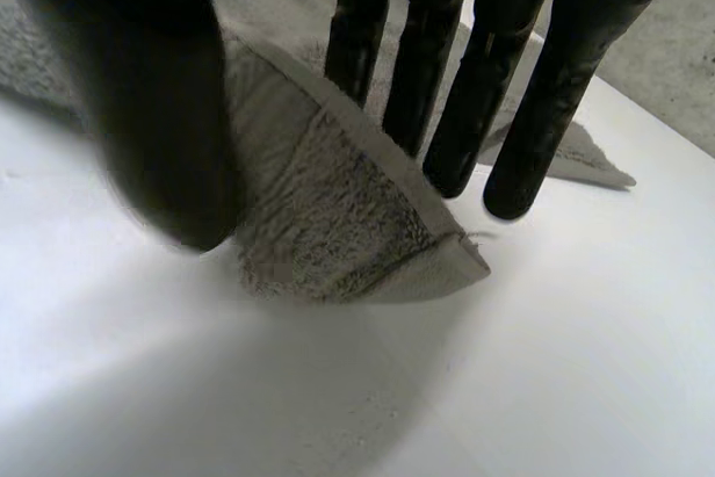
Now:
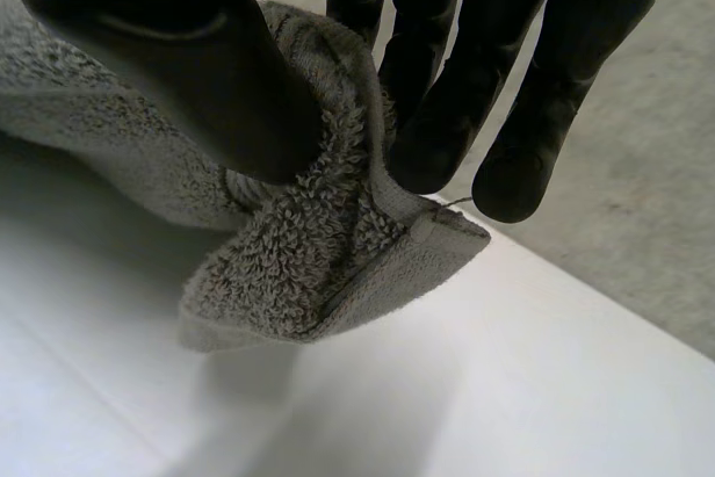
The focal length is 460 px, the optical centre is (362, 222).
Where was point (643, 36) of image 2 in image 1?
out of view
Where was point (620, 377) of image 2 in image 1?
out of view
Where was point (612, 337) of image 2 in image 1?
out of view
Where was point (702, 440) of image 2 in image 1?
out of view
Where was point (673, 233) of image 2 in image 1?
out of view
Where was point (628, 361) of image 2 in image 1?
out of view
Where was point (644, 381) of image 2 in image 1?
out of view
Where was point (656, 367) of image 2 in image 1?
out of view
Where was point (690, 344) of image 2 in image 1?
out of view
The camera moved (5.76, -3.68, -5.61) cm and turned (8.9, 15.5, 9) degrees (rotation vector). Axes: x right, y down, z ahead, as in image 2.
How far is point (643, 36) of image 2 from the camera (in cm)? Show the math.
Match in image 1: out of view, so can't triangulate
Depth by eye ≈ 53.3 cm
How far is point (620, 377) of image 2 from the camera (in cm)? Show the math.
Match in image 1: out of view, so can't triangulate
Depth by eye ≈ 43.1 cm
